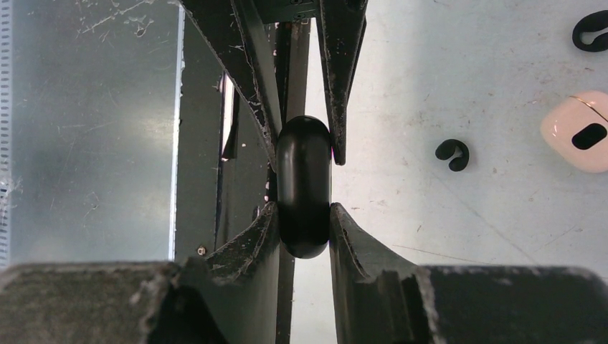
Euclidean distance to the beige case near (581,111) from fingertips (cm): 20.2
